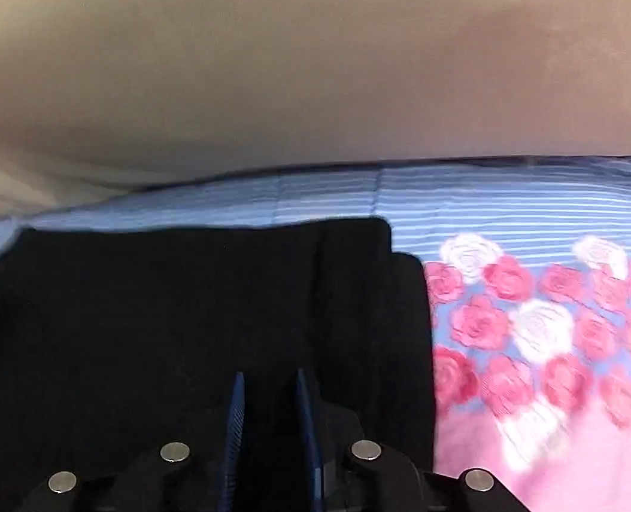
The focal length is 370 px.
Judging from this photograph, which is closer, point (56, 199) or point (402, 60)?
point (402, 60)

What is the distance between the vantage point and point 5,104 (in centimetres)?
17.1

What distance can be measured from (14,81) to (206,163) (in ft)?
0.498

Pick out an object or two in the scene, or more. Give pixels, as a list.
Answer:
- pink rose-print bedsheet (601, 456)

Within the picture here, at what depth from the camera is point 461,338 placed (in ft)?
0.585

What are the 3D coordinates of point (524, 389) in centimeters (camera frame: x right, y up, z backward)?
(10.4, -6.2, -15.1)

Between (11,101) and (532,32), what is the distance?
12.05 inches

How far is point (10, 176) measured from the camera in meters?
0.273

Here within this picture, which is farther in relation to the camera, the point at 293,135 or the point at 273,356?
the point at 293,135

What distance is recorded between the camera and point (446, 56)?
148 mm

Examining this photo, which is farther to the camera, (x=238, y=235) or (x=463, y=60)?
(x=238, y=235)

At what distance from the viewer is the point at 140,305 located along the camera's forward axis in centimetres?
16.6

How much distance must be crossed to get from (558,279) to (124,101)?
0.911 feet

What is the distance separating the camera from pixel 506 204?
0.239 metres

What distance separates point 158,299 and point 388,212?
159 millimetres

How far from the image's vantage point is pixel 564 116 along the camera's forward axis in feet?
0.577

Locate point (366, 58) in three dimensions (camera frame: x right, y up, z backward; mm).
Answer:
(25, 92, -153)

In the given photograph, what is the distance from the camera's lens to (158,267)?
18.1cm
